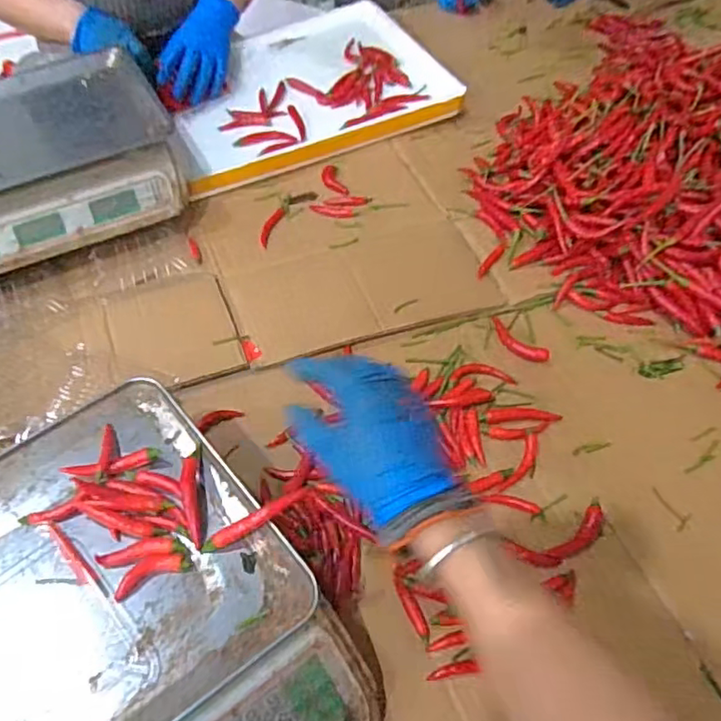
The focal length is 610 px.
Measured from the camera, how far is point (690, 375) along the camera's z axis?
2.235ft

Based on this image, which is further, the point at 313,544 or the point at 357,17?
the point at 357,17

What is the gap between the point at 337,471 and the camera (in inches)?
15.74

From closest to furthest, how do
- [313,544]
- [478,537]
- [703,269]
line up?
[478,537]
[313,544]
[703,269]

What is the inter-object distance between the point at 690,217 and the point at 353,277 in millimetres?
347

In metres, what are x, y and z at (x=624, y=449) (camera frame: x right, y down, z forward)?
(0.237, 0.089, 0.621)

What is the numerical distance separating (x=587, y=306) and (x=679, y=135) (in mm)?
219

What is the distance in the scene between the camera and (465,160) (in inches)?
34.09

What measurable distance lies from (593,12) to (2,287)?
3.379 ft

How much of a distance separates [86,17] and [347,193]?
0.452 meters

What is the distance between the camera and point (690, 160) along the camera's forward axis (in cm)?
76.1

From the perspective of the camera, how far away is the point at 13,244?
645 millimetres

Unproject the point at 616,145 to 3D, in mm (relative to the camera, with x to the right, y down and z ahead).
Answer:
(266, -227, 768)

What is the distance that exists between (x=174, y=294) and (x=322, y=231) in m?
0.206

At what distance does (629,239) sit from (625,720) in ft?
1.714

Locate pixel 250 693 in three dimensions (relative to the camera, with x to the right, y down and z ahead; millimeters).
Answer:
(-73, 222, 374)

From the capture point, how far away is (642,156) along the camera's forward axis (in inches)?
30.01

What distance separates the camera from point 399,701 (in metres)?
0.455

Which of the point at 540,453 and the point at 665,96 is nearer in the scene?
the point at 540,453

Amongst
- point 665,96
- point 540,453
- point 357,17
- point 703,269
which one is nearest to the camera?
point 540,453

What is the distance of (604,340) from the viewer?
0.704m

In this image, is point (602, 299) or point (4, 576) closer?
point (4, 576)

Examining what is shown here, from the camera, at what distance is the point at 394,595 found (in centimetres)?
50.4
